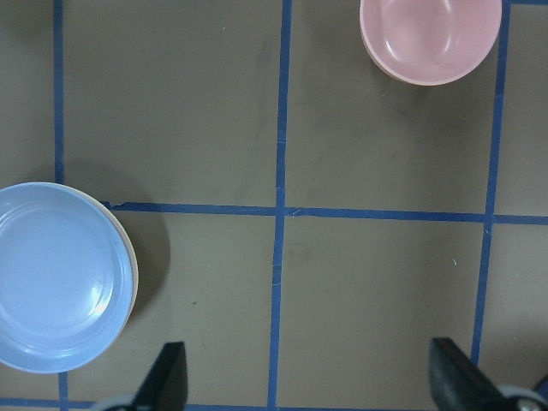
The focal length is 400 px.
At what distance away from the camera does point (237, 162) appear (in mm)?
445

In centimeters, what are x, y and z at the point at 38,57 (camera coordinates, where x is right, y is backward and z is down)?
(-25.8, -43.0, -16.1)

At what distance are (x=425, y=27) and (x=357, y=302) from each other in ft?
1.027

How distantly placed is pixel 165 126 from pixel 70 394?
335 mm

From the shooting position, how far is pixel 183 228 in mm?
451

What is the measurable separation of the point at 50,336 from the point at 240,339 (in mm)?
214

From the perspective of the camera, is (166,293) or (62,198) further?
(166,293)

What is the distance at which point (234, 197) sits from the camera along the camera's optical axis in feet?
1.473

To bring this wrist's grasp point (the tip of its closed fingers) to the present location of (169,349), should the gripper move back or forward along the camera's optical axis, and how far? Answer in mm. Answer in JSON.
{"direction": "back", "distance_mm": 24}

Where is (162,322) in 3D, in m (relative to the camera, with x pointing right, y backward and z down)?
(-0.131, -0.461, 0.135)

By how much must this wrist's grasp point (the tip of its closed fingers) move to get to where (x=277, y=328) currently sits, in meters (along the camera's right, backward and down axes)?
(-0.009, -0.303, 0.085)

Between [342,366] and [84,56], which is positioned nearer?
[84,56]

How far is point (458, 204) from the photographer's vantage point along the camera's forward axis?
1.492 ft

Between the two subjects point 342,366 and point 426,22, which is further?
point 342,366

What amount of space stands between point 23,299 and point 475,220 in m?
0.522

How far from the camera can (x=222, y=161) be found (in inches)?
17.52

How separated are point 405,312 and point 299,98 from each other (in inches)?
10.83

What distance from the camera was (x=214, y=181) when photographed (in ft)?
1.467

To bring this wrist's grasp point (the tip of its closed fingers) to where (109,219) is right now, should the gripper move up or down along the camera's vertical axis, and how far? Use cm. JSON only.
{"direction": "up", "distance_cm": 4.3}

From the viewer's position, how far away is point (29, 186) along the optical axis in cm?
41.3

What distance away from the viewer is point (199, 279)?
45.7 cm

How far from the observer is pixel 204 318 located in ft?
1.513

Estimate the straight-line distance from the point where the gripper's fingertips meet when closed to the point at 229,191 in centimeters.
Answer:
30.4

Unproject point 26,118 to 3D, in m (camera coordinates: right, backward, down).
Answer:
(-0.275, -0.436, -0.096)

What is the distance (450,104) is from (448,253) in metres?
0.169
